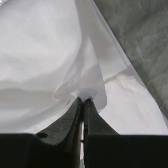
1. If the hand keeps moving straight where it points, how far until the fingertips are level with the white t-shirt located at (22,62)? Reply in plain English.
Ignoring sideways offset, the white t-shirt located at (22,62) is ahead of the fingertips along the gripper's pointing direction by 4.9 centimetres.
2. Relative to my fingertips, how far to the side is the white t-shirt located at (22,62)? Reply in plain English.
To line the gripper up with the white t-shirt located at (22,62), it needs to move 6.4 centimetres left.
